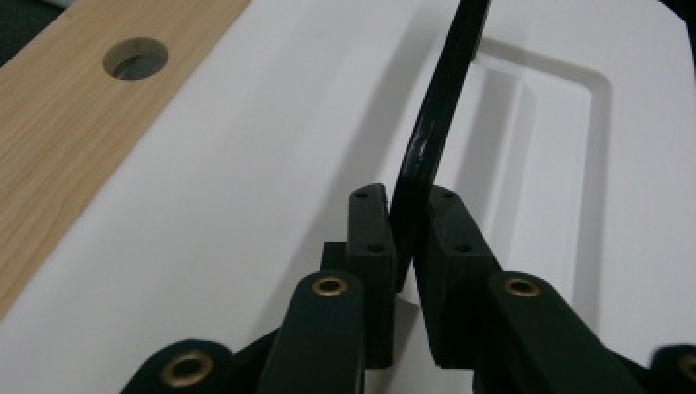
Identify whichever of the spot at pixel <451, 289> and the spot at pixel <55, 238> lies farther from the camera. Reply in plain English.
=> The spot at pixel <55, 238> is deeper.
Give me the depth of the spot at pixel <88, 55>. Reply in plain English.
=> The spot at pixel <88, 55> sits about 344 millimetres away.
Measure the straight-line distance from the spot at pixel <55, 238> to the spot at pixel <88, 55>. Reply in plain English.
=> They're about 163 millimetres apart.
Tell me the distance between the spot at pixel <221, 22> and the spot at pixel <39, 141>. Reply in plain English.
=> That's roughly 171 millimetres.
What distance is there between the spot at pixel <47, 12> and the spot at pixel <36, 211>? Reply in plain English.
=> I get 1363 millimetres.
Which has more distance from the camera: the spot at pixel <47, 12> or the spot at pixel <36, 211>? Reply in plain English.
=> The spot at pixel <47, 12> is the more distant one.
